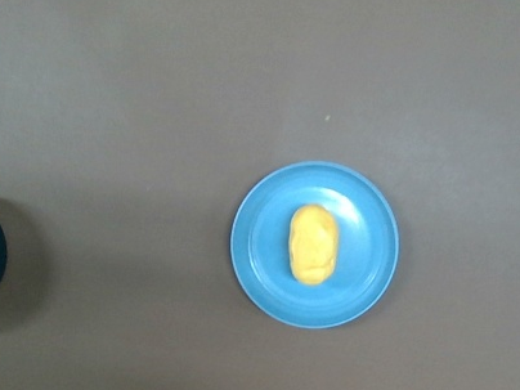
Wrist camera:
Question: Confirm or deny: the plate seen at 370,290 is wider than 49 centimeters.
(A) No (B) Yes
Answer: A

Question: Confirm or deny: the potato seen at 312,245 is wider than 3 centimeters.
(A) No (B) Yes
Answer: B

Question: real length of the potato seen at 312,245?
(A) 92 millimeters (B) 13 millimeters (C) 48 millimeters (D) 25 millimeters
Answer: A

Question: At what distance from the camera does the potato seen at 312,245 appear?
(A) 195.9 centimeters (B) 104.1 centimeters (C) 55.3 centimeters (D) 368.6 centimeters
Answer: C

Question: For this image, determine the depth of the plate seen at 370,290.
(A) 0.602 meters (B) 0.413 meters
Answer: A

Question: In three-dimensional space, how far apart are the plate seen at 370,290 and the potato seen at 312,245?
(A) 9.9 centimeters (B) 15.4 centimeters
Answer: A

